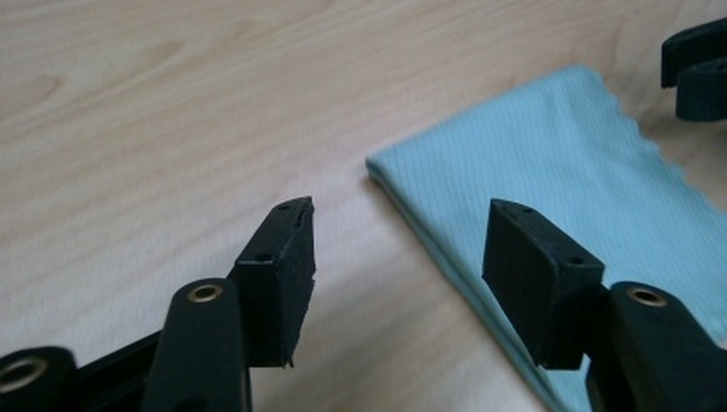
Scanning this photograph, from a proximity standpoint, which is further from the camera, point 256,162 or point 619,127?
point 619,127

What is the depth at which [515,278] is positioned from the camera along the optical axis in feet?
0.272

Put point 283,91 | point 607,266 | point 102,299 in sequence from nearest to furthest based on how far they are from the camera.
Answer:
1. point 102,299
2. point 607,266
3. point 283,91

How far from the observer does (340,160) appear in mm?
152

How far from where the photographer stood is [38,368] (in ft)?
0.176

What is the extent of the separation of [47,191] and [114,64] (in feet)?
0.213

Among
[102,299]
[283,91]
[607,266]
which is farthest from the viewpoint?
[283,91]

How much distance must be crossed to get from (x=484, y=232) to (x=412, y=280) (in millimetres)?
34

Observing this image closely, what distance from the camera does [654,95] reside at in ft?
0.662

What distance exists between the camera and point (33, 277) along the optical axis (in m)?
0.114

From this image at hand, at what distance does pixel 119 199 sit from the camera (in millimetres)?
130

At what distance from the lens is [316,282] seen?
126 mm

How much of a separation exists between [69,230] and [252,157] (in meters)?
0.065

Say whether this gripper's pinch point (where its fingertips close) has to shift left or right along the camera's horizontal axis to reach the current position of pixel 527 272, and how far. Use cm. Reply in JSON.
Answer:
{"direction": "right", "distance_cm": 2.5}

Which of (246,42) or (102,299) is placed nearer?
(102,299)

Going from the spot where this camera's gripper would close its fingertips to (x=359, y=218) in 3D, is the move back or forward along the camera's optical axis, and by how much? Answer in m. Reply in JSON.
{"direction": "forward", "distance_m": 0.026}

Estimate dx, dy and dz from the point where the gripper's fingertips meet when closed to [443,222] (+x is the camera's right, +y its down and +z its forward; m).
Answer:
(0.020, -0.001, 0.027)

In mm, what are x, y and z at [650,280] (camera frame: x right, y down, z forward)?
(109, 28, 140)

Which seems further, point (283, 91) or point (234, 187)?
point (283, 91)

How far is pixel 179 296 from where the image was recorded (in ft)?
0.218

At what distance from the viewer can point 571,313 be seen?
7.0 centimetres

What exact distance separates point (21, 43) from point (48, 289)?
0.117 meters

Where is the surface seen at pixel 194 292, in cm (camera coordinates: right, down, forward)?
(-3.1, 1.6, 6.8)

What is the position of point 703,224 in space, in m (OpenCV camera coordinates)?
(0.144, 0.007, 0.157)

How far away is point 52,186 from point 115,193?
21 mm

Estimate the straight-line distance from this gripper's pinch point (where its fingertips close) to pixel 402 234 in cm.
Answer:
2.6
